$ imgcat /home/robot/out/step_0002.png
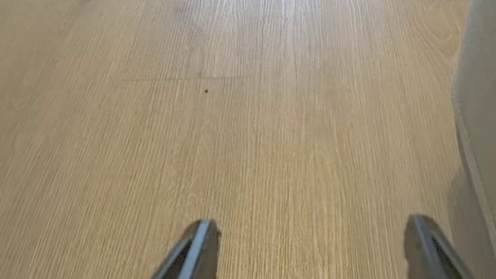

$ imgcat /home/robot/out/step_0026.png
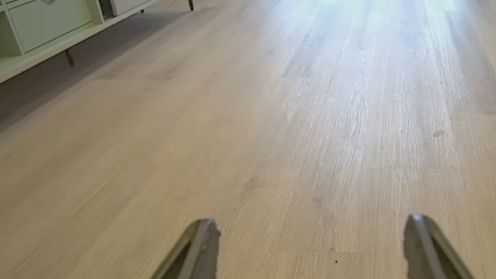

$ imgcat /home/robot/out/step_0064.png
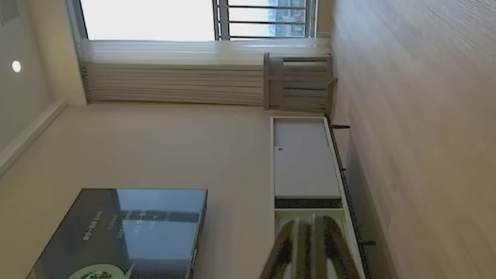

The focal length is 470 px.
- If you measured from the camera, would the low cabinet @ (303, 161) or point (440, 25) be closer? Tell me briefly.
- Point (440, 25) sits closer.
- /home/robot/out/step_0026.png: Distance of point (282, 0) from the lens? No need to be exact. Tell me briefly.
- About 2890 mm from the camera.
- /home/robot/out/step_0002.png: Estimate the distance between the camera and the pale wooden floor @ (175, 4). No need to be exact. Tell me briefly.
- Depth: 771 mm.
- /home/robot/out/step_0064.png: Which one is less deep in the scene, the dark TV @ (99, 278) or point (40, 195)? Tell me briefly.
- Pretty sure it's the dark TV @ (99, 278).
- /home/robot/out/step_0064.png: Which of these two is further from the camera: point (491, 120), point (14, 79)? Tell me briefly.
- Point (14, 79) lies farther out.
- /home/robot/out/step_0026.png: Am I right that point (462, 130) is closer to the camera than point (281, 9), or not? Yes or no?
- Yes.
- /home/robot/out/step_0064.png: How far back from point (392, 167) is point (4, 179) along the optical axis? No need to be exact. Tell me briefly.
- Depth difference is 1430 mm.
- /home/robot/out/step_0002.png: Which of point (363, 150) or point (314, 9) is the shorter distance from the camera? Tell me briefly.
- Point (363, 150).
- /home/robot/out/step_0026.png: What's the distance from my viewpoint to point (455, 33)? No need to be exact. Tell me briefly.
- It's about 1915 mm away.
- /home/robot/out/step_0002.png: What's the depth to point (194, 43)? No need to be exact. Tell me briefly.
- 697 mm from the camera.
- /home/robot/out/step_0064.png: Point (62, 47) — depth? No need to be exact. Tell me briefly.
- Maybe 4357 mm.
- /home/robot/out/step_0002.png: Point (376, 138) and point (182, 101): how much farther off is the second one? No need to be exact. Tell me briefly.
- Roughly 86 mm.
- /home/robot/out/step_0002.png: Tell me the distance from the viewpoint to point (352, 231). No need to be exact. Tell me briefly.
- 451 mm or so.
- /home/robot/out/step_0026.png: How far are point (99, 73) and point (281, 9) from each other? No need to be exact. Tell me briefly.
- Looks like 1153 mm.
